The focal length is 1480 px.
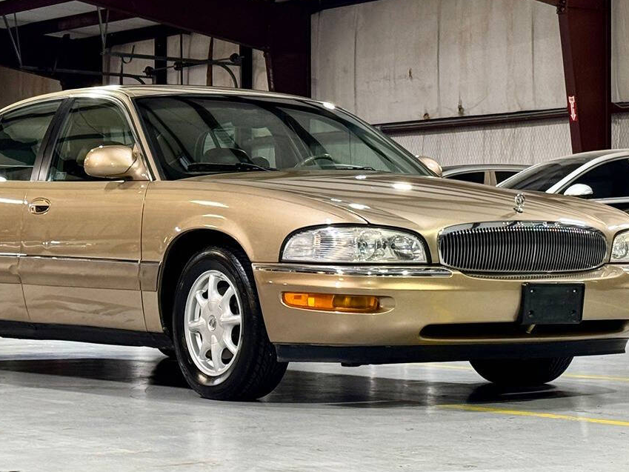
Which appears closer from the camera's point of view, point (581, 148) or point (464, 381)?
point (464, 381)

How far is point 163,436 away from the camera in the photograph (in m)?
5.44

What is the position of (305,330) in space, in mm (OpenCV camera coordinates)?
(-36, 382, 6051)

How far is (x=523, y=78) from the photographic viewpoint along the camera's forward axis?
921 inches

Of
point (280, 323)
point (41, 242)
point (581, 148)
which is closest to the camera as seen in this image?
point (280, 323)

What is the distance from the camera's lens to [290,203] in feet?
20.3

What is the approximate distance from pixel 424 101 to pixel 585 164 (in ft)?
37.8

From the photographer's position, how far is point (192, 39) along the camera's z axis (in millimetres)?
30545

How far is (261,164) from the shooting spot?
7114 mm

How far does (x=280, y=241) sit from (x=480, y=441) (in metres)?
1.29

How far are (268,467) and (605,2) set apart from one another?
18149mm

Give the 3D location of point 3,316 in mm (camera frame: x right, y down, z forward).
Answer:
(-1590, 414, 7547)

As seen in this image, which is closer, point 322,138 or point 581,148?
point 322,138

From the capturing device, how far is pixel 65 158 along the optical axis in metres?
7.48

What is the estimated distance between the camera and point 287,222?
20.1 feet

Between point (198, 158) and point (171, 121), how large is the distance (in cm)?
29

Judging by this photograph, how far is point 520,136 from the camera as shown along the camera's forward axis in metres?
23.8

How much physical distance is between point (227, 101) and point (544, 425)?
8.32 ft

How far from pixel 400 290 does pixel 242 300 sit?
0.68m

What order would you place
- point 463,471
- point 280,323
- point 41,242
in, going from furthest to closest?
1. point 41,242
2. point 280,323
3. point 463,471

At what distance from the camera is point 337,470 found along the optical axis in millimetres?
4696

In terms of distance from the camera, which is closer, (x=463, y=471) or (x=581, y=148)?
(x=463, y=471)

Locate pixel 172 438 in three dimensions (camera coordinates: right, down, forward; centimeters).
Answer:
(-51, 73, 538)
